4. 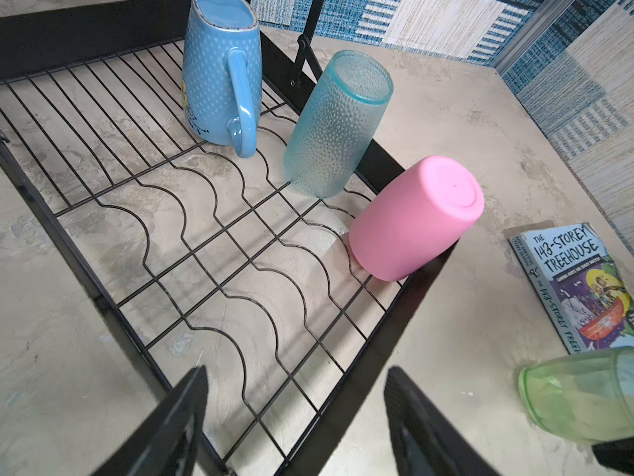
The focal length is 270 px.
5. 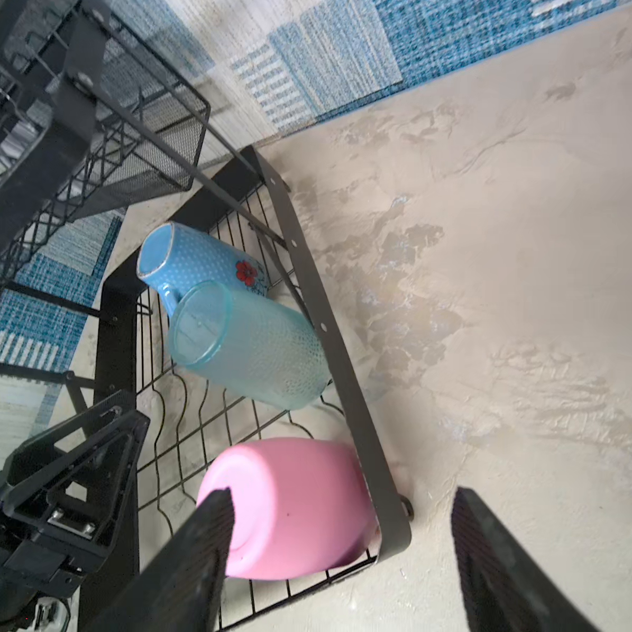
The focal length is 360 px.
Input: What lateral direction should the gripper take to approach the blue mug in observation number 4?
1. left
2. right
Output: 1.
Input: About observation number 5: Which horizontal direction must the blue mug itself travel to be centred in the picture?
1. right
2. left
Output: 1.
